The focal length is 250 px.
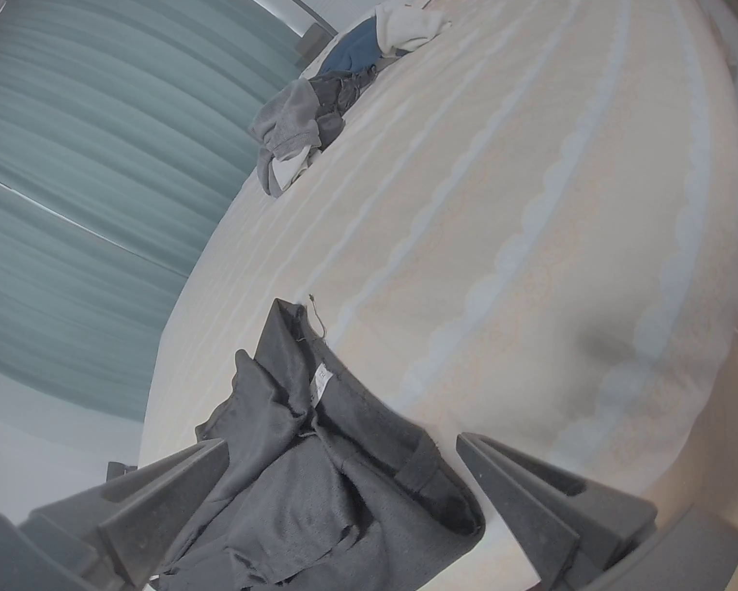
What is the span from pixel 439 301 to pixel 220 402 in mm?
305

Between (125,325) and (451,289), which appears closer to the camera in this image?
(451,289)

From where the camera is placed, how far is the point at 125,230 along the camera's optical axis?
1083 mm

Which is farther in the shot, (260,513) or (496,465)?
(260,513)

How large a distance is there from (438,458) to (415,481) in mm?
15

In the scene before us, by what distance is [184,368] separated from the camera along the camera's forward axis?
49.5cm

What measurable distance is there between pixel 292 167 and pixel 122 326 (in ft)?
6.208

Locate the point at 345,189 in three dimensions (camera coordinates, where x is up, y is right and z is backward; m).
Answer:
(0.128, -0.026, -0.290)

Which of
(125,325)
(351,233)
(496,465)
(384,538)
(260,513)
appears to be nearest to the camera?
(496,465)

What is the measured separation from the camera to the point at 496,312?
121 millimetres

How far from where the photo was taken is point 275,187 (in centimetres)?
45.6

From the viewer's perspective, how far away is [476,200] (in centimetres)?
15.9

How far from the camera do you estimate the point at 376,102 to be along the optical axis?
1.184ft

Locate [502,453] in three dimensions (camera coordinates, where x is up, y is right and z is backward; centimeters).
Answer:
(-5.0, 4.6, -6.9)

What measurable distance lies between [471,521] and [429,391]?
0.214 feet

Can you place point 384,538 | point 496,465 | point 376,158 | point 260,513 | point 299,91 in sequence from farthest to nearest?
point 299,91
point 376,158
point 260,513
point 384,538
point 496,465

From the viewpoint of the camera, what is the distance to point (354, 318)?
0.609 ft

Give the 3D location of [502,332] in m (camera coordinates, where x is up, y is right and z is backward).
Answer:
(-0.017, 0.065, -0.114)

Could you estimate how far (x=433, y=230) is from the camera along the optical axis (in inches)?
6.84

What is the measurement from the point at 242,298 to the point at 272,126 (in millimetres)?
329

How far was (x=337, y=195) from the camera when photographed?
29.6cm

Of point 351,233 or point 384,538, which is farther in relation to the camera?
point 351,233

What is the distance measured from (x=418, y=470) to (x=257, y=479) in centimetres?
14.4
